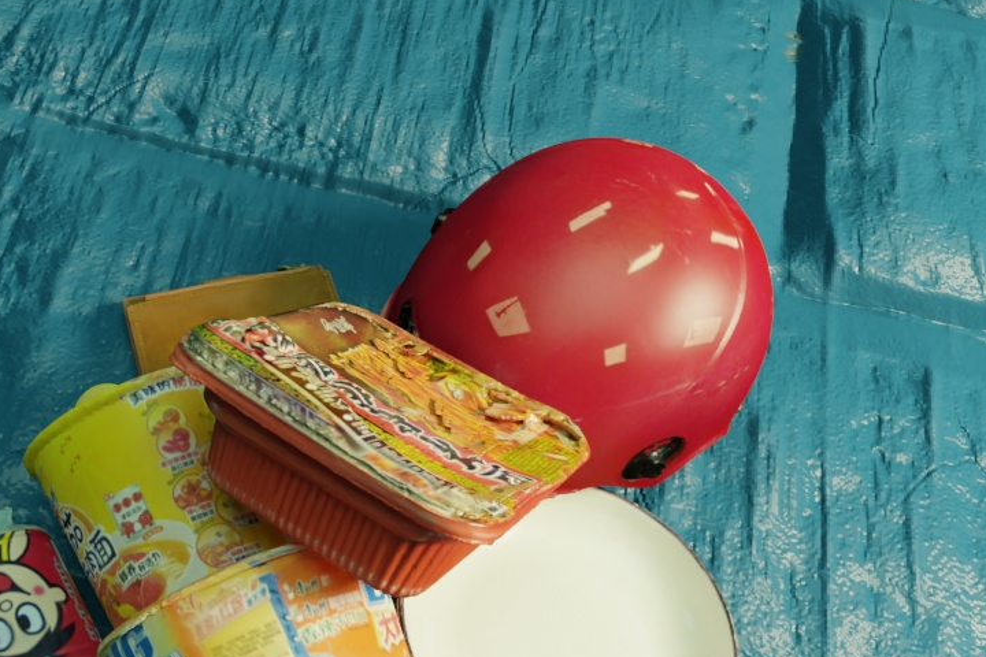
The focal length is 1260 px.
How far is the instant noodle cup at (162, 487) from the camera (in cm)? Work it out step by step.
Endpoints: (92, 387), (197, 580)
Physical size ≈ 11.6 cm
Size in pixels = √((197 − 92)² + (580 − 387)²) = 220 px
Distance = focal length × physical size ÷ size in pixels = 1260 × 11.6 ÷ 220 = 66.4 cm
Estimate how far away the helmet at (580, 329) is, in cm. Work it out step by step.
Endpoints: (478, 188), (727, 434)
Physical size ≈ 20.0 cm
Size in pixels = √((727 − 478)² + (434 − 188)²) = 350 px
Distance = focal length × physical size ÷ size in pixels = 1260 × 20.0 ÷ 350 = 72.0 cm
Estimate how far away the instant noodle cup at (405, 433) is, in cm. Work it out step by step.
Endpoints: (178, 343), (517, 523)
Physical size ≈ 18.0 cm
Size in pixels = √((517 − 178)² + (523 − 343)²) = 384 px
Distance = focal length × physical size ÷ size in pixels = 1260 × 18.0 ÷ 384 = 59.1 cm
